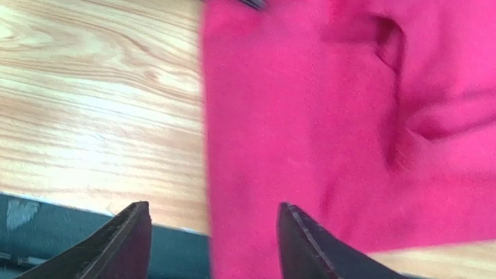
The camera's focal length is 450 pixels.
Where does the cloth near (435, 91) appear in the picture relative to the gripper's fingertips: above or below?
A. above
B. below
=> A.
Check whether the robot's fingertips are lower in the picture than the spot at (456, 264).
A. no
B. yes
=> A.
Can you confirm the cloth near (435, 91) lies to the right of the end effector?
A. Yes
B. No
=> A.
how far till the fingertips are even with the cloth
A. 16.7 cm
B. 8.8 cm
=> B.
